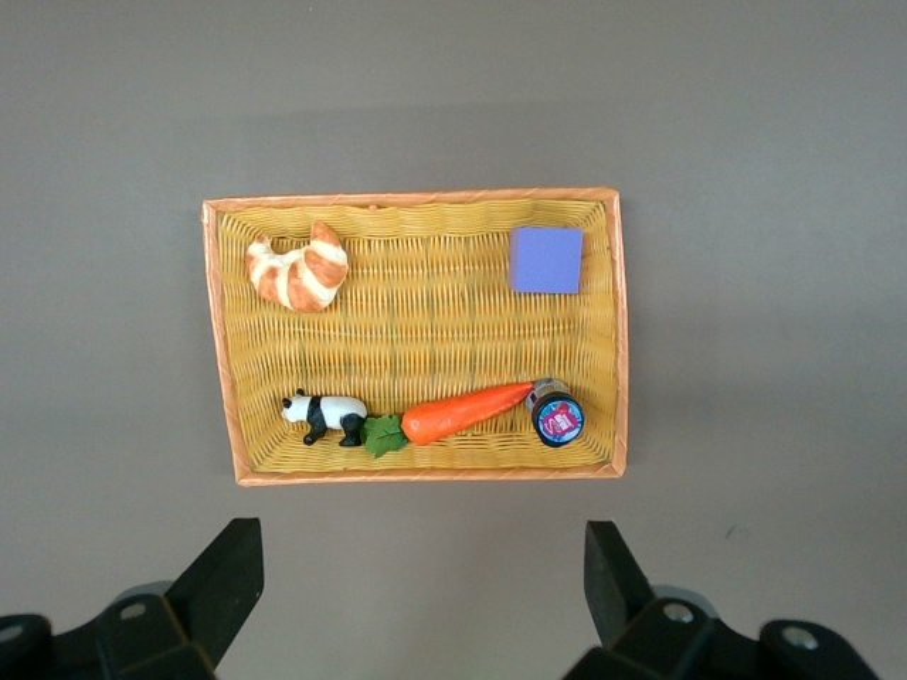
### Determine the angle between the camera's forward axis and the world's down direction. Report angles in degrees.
7

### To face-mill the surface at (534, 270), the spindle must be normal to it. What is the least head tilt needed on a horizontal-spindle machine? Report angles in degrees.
88

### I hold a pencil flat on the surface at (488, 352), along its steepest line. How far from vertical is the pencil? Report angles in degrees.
88

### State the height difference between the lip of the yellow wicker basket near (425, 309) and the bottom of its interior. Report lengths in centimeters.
6

